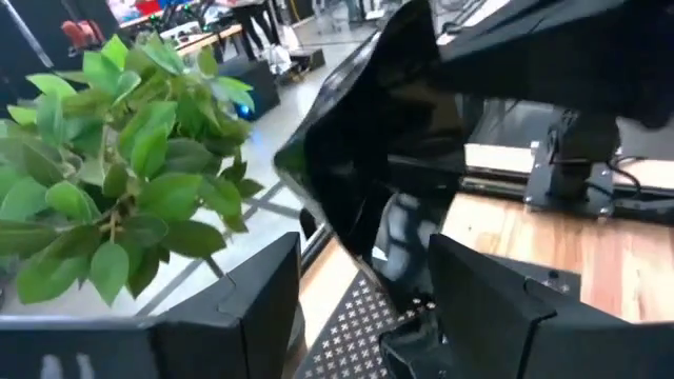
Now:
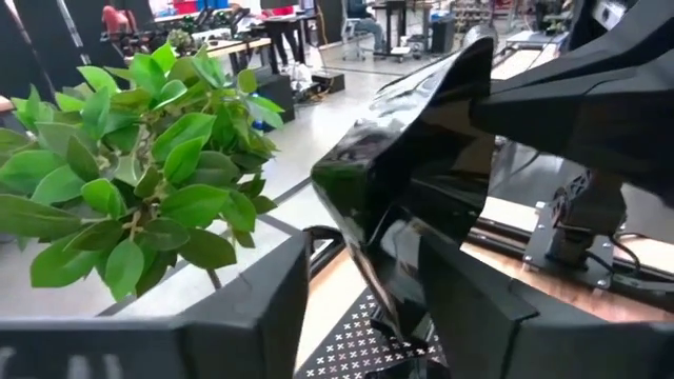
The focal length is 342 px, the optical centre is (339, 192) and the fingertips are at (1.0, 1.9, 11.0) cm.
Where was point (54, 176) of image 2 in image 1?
[18, 189]
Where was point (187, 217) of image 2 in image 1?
[165, 209]
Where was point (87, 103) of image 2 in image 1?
[39, 111]
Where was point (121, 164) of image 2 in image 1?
[86, 167]
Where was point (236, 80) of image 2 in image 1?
[195, 64]
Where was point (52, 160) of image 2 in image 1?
[14, 175]
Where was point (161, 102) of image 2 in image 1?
[118, 98]
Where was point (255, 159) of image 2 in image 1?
[230, 142]
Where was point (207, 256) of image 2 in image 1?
[195, 245]
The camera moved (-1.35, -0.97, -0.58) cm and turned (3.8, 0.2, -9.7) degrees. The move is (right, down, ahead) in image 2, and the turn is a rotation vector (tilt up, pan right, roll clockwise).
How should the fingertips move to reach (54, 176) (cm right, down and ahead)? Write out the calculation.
In image 1: (18, 189)
Lens distortion: small
Without the rotation = (18, 189) rotated by (-3.8, -0.2, 9.7) degrees = (20, 157)
Parallax in x = 20 - 54 = -34 px
Pixels from centre = 20 - 339 = -319 px
Depth = (focal length * move right - pixels from centre * move ahead) / parallax = (342 * (-1.35) - (-319) * (-0.58)) / (-34) = (-461.7 - 185.02) / (-34) = -646.72 / (-34) = 19.0 cm
Right of the camera ≈ -16.1 cm
Down from the camera ≈ -0.9 cm
Offset = (right, down, depth) - fingertips = (-16.1, -0.9, 19.0) - (1.0, 1.9, 11.0) = (-17.1, -2.8, 8.0) cm
Between the fingers? no
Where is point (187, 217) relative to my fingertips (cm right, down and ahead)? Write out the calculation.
In image 1: (165, 209)
Lens distortion: small
Without the rotation = (165, 209) rotated by (-3.8, -0.2, 9.7) degrees = (161, 202)
Parallax in x = 161 - 187 = -26 px
Pixels from centre = 161 - 339 = -178 px
Depth = (focal length * move right - pixels from centre * move ahead) / parallax = (342 * (-1.35) - (-178) * (-0.58)) / (-26) = (-461.7 - 103.24) / (-26) = -564.94 / (-26) = 21.7 cm
Right of the camera = (x - centre x) * depth / focal length = (187 - 339) * 21.7 / 342 = -9.6 cm
Down from the camera = (y - centre y) * depth / focal length = (217 - 192) * 21.7 / 342 = 1.6 cm
Offset = (right, down, depth) - fingertips = (-9.6, 1.6, 21.7) - (1.0, 1.9, 11.0) = (-10.6, -0.3, 10.7) cm
Between the fingers? no
